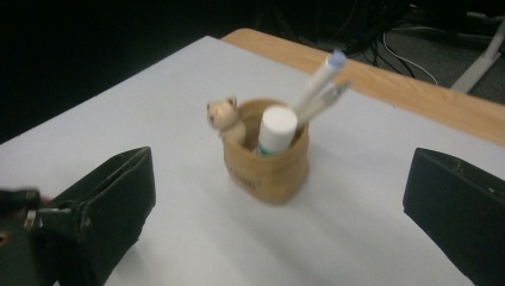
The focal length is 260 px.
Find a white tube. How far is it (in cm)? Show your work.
Location: (274, 130)
Edges: (273, 154), (282, 106)
Apparent span = √((282 − 273)² + (154 − 106)²) = 49 px
True span ≈ 3.7 cm
Depth = focal length × true span / apparent span = 260 × 3.7 / 49 = 19.6 cm
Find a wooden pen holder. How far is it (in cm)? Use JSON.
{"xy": [266, 168], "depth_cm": 20.9}
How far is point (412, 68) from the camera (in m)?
1.377
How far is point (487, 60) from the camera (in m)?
1.269
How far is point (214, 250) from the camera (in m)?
0.234
